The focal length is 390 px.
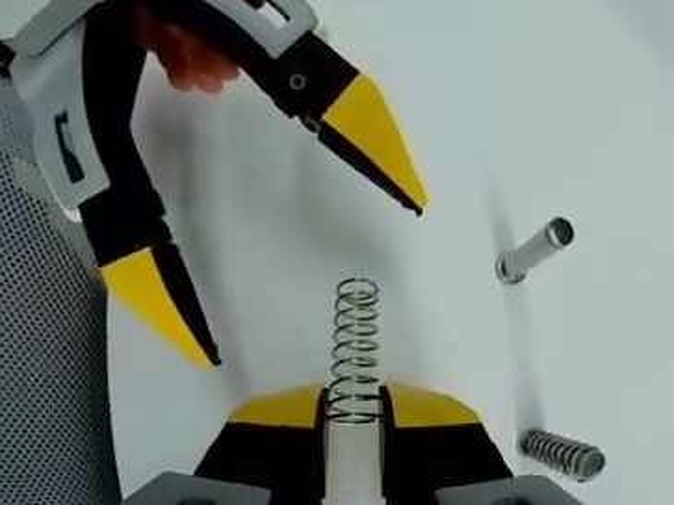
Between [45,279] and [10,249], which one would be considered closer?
[10,249]

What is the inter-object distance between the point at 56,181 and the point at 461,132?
0.664 feet

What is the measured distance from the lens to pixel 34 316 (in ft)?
0.56

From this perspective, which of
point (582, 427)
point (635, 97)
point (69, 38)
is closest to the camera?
point (69, 38)

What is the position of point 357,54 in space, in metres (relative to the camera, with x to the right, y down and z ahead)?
(0.013, -0.129, 0.234)

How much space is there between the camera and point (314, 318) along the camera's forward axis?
18.6 centimetres

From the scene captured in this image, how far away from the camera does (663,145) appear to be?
202mm

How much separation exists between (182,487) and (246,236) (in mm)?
153

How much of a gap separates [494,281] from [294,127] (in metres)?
0.14

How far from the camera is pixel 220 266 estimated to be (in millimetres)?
197

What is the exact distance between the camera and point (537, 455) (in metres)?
0.15

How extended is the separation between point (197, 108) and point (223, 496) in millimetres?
229

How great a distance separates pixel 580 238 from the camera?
188 millimetres

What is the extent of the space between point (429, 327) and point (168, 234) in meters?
0.12

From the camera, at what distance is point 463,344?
17.8 cm

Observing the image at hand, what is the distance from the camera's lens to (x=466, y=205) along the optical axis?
198 mm

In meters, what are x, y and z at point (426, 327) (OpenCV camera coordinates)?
(0.042, 0.036, 0.181)

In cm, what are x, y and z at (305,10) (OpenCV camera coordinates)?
(-1.1, -7.9, 11.1)

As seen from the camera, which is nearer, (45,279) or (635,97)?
(45,279)

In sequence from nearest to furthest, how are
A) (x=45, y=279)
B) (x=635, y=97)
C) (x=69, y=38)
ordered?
(x=69, y=38), (x=45, y=279), (x=635, y=97)

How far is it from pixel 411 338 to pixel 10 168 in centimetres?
23.6

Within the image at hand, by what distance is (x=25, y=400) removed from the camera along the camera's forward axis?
15.2 centimetres
